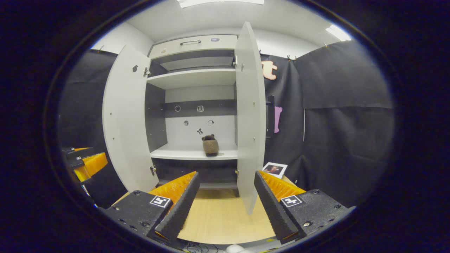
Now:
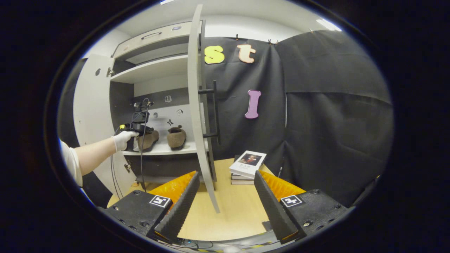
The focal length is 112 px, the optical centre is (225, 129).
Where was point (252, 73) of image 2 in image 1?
[275, 90]
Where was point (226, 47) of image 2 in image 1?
hidden
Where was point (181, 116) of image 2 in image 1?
[212, 126]
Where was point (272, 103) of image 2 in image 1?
[292, 118]
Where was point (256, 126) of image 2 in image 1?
[277, 141]
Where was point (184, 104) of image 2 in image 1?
[217, 115]
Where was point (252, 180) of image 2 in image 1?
hidden
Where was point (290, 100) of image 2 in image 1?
[308, 116]
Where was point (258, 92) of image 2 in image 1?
[280, 109]
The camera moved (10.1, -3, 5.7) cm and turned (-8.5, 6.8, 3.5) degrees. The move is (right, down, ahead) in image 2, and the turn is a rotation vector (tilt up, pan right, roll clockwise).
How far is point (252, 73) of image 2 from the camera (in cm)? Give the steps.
In image 1: (275, 90)
Lens distortion: too large to triangulate
Estimated depth: about 94.2 cm
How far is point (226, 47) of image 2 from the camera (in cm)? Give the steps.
In image 1: hidden, so can't triangulate
Estimated depth: about 82.7 cm
